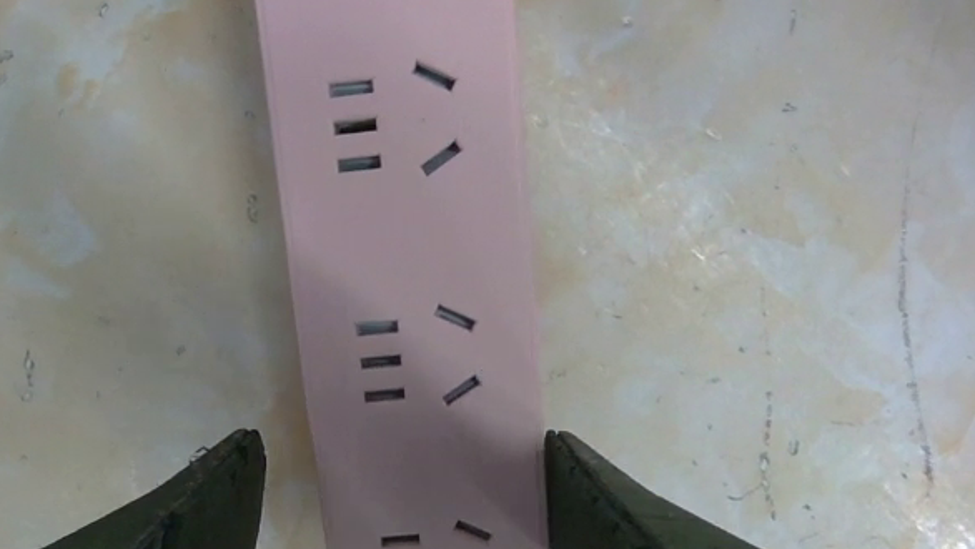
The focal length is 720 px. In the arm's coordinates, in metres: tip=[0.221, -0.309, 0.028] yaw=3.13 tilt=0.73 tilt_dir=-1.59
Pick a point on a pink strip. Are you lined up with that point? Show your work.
Pink strip: pixel (386, 32)
Going straight down, the gripper lands at: (401, 451)
Error right in the image ≈ -0.003 m
Error up in the image ≈ 0.077 m
Image right, in the arm's axes = (cos(yaw), sin(yaw)) = (cos(3.13), sin(3.13)) = (-1.000, 0.012)
Image up, in the arm's axes = (-sin(yaw), cos(yaw)) = (-0.012, -1.000)
Move = error right × image right + error up × image up = -0.003 × (-1.000, 0.012) + 0.077 × (-0.012, -1.000) = (0.002, -0.077) m
New position = tip + move = (0.221, -0.309) + (0.002, -0.077) = (0.223, -0.386) m
Length of the move = √(0.002² + (-0.077)²) = 0.077 m
Lined up (within 0.02 m)? 0.077 ≥ 0.02, so no
